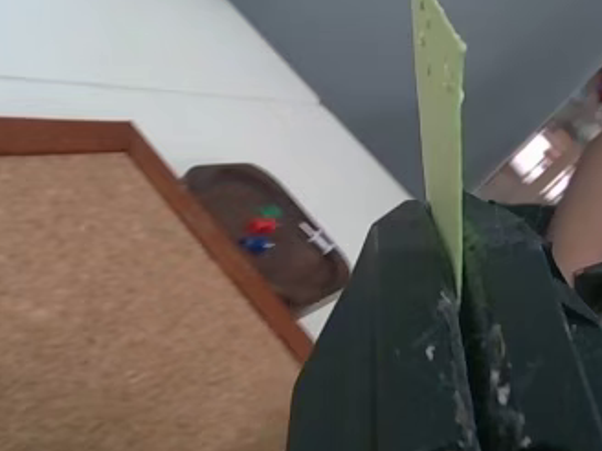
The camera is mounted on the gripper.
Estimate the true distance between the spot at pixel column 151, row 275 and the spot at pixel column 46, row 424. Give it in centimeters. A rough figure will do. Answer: 8cm
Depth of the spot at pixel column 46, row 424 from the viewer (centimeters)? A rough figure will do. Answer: 20cm
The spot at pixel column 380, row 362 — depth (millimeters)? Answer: 63mm
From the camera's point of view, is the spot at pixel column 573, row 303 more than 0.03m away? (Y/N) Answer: Y
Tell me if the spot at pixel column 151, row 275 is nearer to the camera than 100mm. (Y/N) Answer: N
